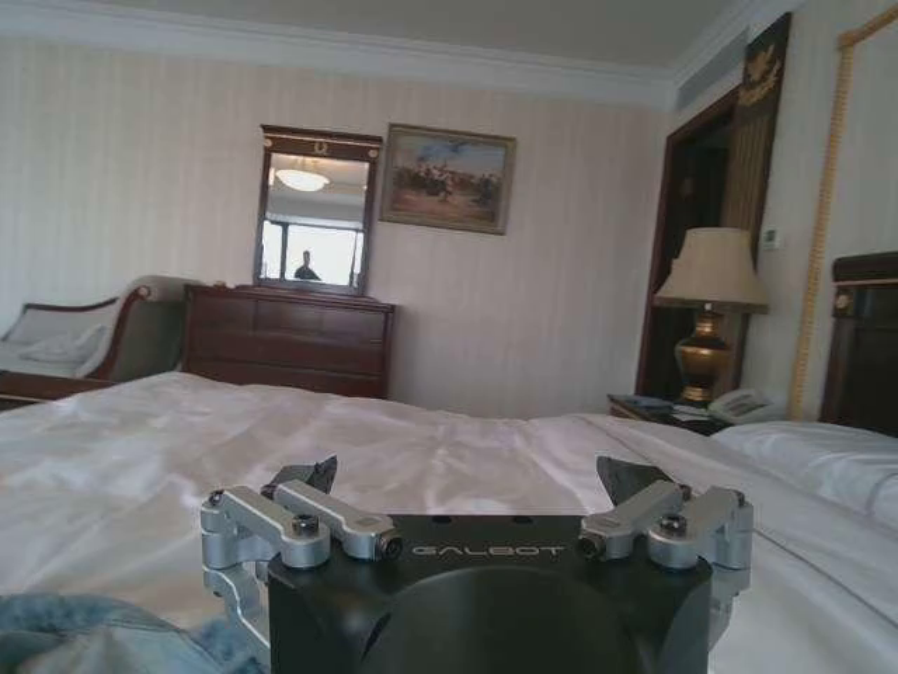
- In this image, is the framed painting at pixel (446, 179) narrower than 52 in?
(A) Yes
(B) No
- (A)
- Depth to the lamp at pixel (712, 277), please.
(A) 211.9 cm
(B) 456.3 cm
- (A)
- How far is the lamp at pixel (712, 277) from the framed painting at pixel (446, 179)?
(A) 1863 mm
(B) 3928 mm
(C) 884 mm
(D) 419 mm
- (A)
